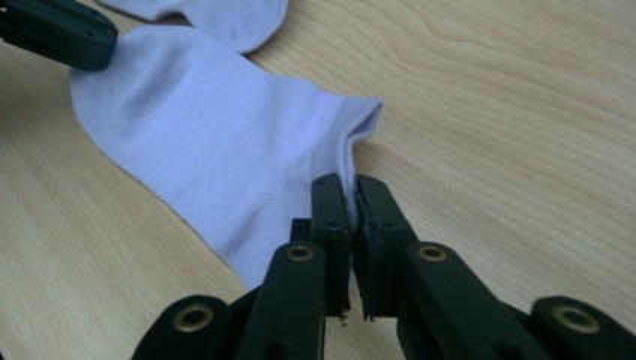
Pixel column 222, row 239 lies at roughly 13.1 cm from the camera.
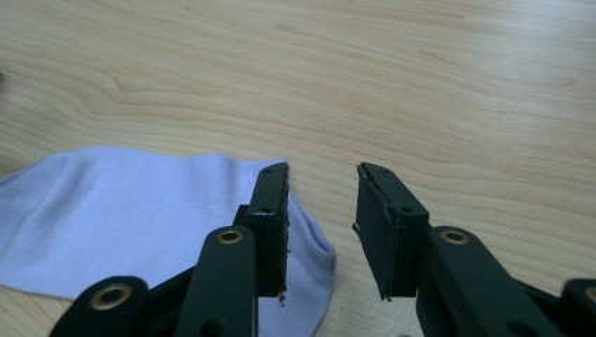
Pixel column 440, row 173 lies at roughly 16.1 cm from the camera.
